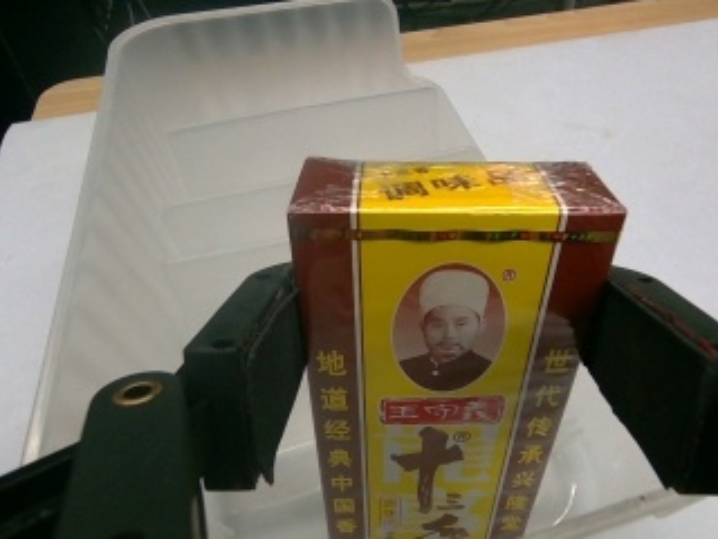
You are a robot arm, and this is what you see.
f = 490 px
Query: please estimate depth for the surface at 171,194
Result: It's about 8.4 inches away.
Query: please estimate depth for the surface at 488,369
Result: It's about 3.6 inches away.
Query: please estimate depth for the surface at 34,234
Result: It's about 10.7 inches away.
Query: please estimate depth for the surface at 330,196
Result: It's about 3.2 inches away.
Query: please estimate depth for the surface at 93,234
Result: It's about 5.4 inches away.
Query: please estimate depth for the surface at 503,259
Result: It's about 3.2 inches away.
